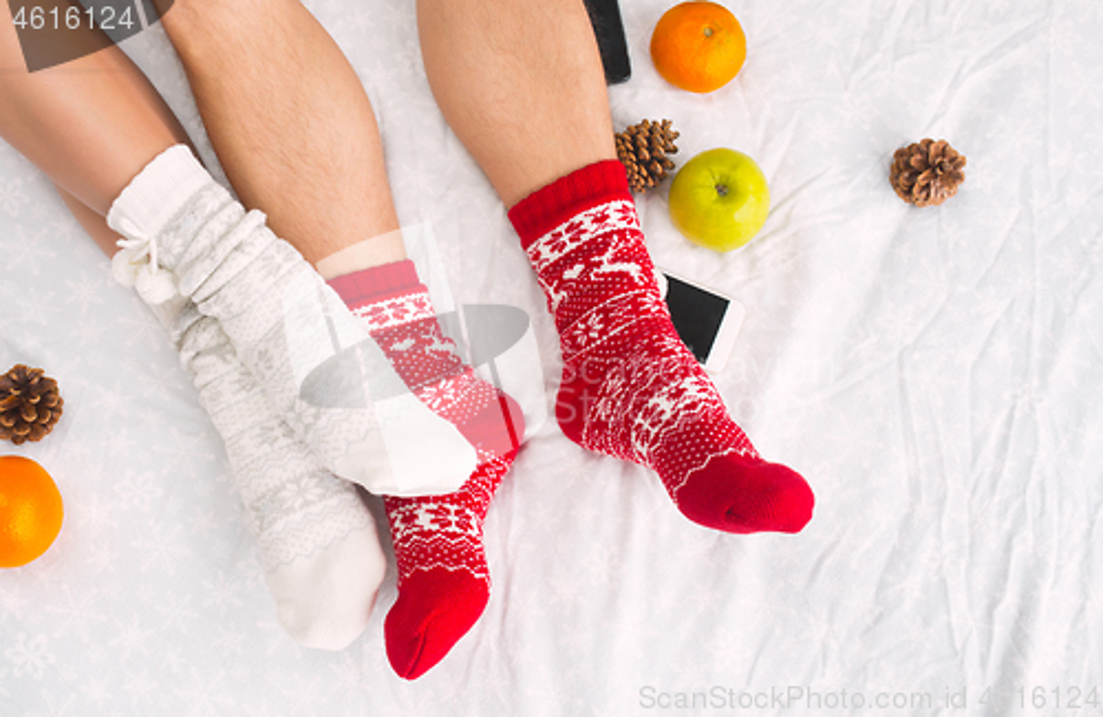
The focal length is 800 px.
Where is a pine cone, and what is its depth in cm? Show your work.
Location: (927, 173)
Edge pixels: (892, 182), (965, 159)
Span in pixels = √((965 − 892)² + (182 − 159)²) = 77 px
Actual span ≈ 5.9 cm
Depth = focal length × actual span / span in pixels = 800 × 5.9 / 77 = 61.3 cm
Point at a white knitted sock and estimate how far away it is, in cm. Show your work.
Location: (285, 332)
Edge pixels: (135, 177), (444, 490)
Span in pixels = √((444 − 135)² + (490 − 177)²) = 440 px
Actual span ≈ 28.2 cm
Depth = focal length × actual span / span in pixels = 800 × 28.2 / 440 = 51.3 cm
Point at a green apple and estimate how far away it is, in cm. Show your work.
Location: (720, 199)
Edge pixels: (698, 243), (742, 153)
Span in pixels = √((742 − 698)² + (243 − 153)²) = 100 px
Actual span ≈ 7.5 cm
Depth = focal length × actual span / span in pixels = 800 × 7.5 / 100 = 60.0 cm
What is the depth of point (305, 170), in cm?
55.8
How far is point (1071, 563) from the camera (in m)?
0.578
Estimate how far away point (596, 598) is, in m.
0.572
